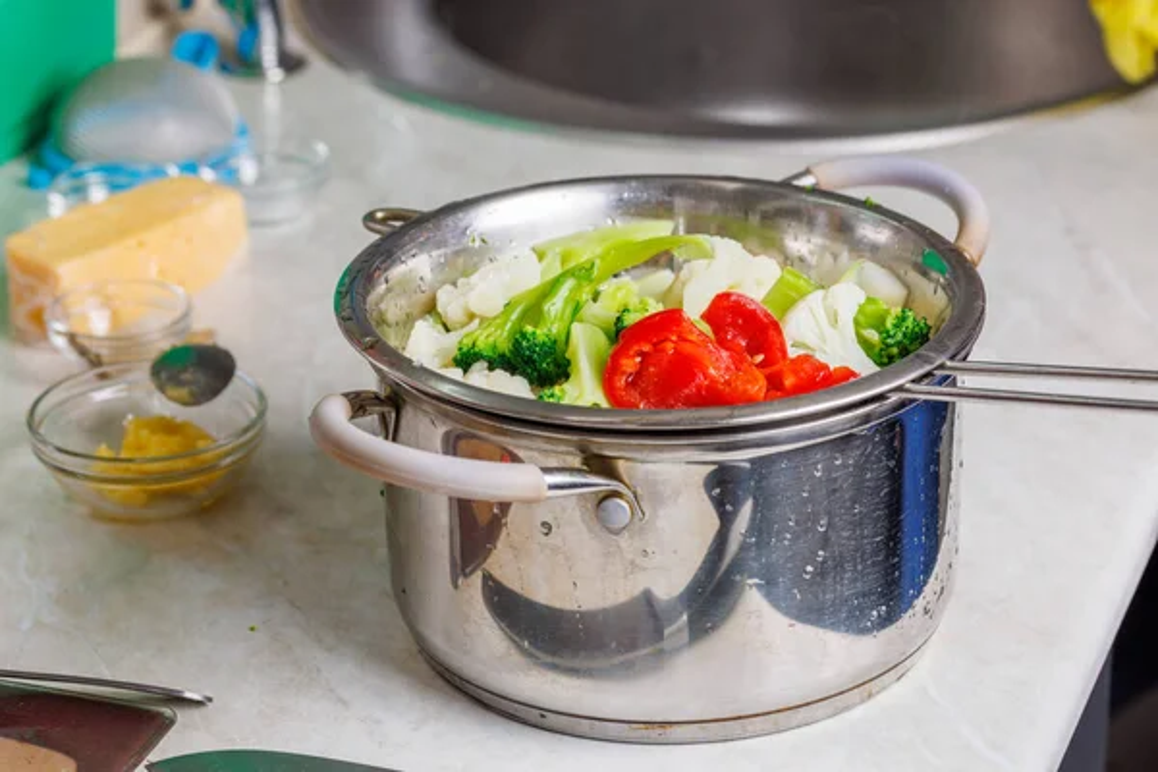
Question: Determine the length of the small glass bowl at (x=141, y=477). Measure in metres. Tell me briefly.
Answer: Estimated 0.087m.

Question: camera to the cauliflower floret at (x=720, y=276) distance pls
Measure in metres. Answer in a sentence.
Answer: Its depth is about 0.878m.

